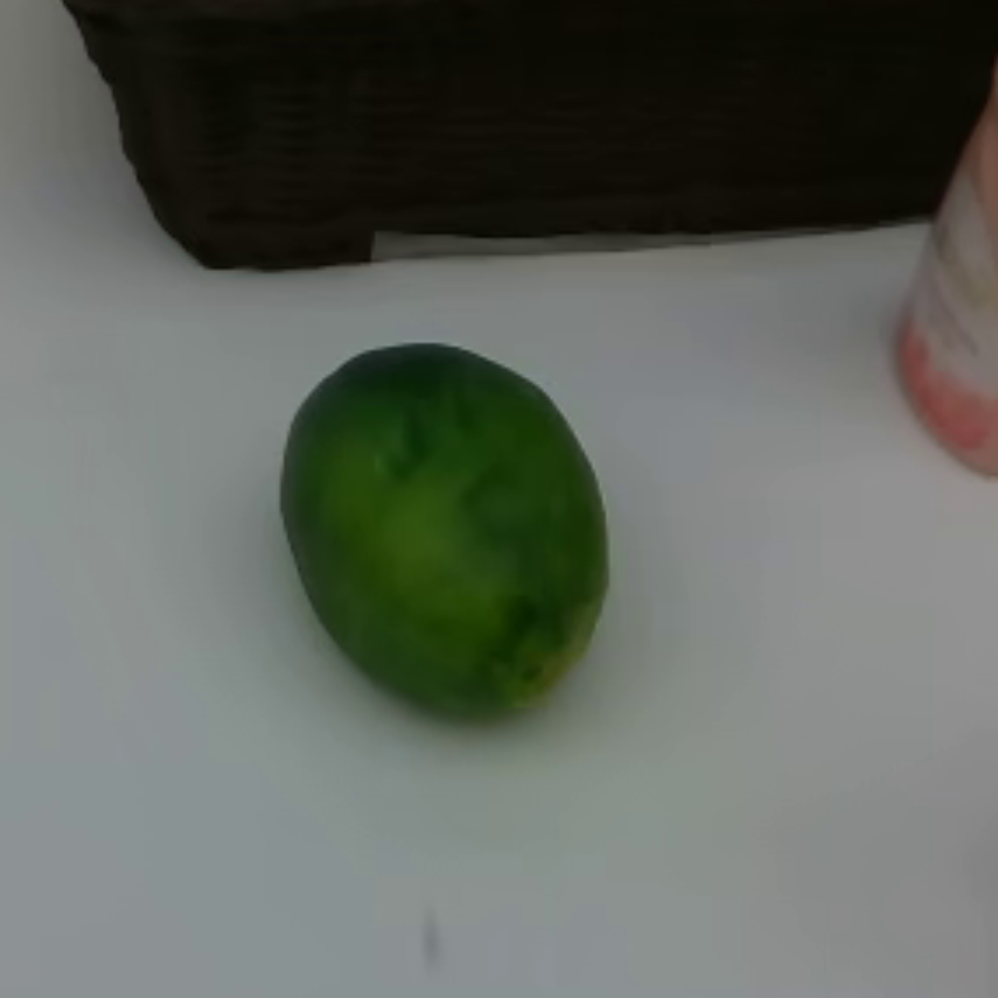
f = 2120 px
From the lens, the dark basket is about 19.5 inches away.
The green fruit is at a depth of 16.6 inches.
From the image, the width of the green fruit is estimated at 2.5 inches.
